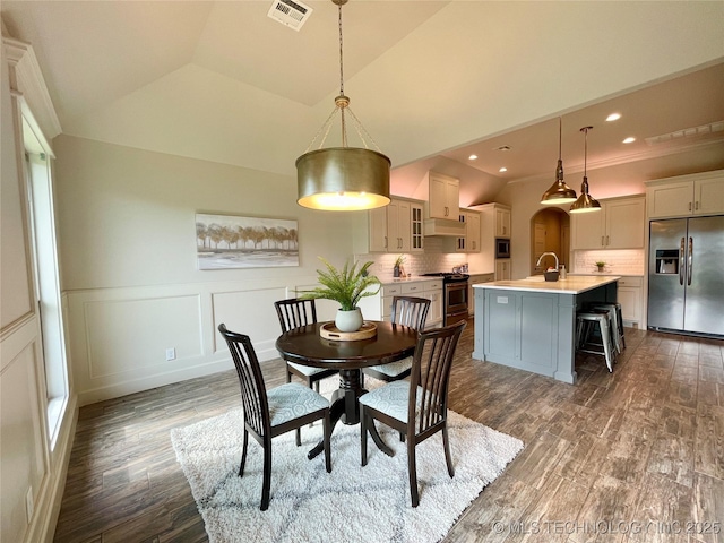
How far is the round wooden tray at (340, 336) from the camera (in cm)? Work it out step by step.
Endpoints: (319, 332), (377, 331)
Actual span ≈ 38.7 cm
Span in the image = √((377 − 319)² + (332 − 331)²) = 58 px
Focal length ≈ 310 px
Depth = focal length × actual span / span in the image = 310 × 38.7 / 58 = 206.8 cm
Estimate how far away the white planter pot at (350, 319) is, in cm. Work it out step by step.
Endpoints: (334, 321), (363, 321)
Actual span ≈ 19.6 cm
Span in the image = 363 − 334 = 29 px
Depth = focal length × actual span / span in the image = 310 × 19.6 / 29 = 209.5 cm
